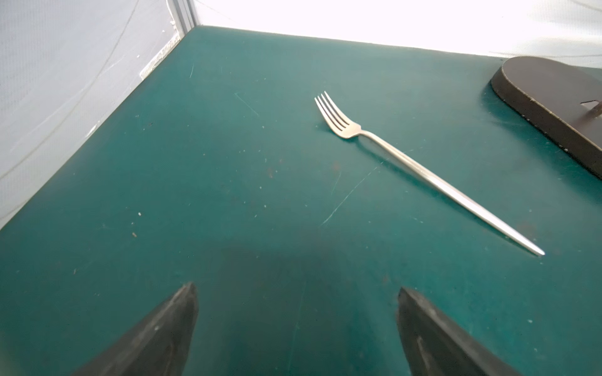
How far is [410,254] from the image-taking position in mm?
158

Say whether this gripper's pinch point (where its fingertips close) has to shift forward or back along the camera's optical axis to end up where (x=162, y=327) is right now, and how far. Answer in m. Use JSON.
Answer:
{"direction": "back", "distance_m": 0.024}

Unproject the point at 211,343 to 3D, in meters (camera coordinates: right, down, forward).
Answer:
(-0.053, 0.091, 0.127)

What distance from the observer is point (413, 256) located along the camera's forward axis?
15.7 centimetres

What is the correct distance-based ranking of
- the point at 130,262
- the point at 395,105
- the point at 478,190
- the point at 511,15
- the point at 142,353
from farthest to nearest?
the point at 511,15 → the point at 395,105 → the point at 478,190 → the point at 130,262 → the point at 142,353

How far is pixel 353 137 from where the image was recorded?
0.224m

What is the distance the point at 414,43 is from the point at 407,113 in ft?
0.639

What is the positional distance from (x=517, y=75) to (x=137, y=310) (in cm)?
45.2

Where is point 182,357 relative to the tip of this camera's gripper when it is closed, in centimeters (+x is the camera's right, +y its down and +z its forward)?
(-4.6, 1.5, -1.1)

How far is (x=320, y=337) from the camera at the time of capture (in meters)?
0.129

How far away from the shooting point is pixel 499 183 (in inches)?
7.70

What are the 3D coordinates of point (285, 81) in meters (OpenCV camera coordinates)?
(-0.018, -0.126, 0.281)

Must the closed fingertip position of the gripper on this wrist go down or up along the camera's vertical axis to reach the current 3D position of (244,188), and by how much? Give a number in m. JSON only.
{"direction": "up", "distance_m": 0.046}

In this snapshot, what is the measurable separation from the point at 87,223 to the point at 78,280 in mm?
43

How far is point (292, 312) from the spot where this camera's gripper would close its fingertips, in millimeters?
49

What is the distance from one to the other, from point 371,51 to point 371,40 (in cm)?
5.4

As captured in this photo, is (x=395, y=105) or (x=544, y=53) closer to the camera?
(x=395, y=105)

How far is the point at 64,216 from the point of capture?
170 millimetres

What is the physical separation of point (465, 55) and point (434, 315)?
40.2 centimetres

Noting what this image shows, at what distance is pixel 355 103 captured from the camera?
10.11 inches

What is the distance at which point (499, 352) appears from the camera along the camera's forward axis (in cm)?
12.6

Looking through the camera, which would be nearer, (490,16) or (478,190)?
(478,190)

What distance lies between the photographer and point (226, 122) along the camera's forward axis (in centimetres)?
23.6

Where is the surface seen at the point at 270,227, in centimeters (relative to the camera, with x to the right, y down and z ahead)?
(-2.2, 3.3, 16.8)

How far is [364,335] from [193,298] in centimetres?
10.3

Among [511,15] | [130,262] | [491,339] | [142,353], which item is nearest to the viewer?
[142,353]

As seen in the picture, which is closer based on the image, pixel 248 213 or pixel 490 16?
pixel 248 213
